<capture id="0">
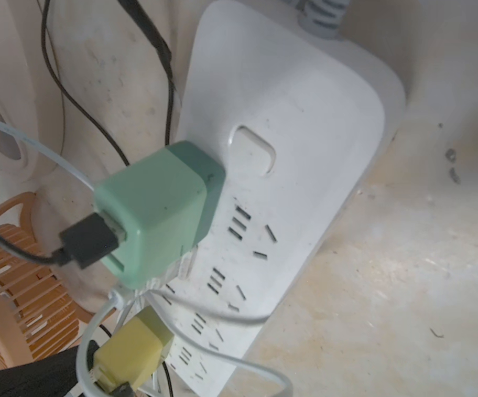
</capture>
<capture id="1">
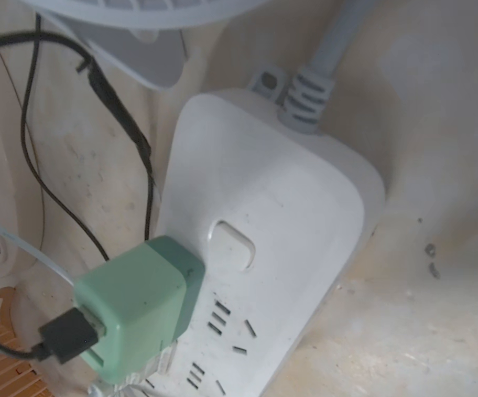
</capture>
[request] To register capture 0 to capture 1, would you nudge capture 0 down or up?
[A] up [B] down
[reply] B
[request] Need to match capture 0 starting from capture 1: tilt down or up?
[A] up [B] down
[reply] B
